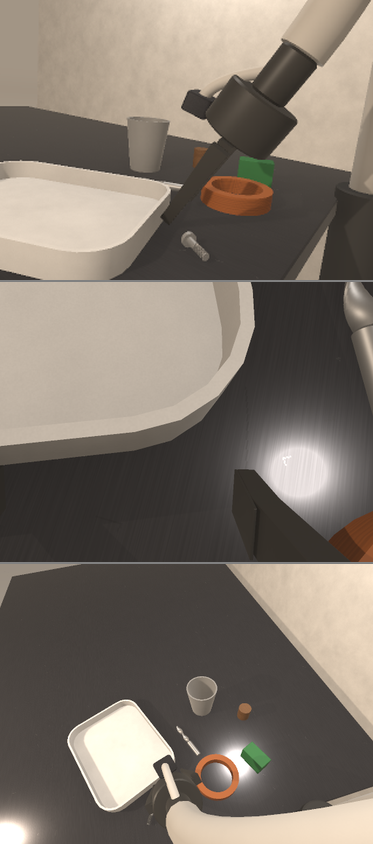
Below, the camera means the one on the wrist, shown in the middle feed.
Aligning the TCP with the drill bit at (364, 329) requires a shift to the right.
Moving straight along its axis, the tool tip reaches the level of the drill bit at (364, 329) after 0.04 m.
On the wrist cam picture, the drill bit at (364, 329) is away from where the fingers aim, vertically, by 0.04 m up.
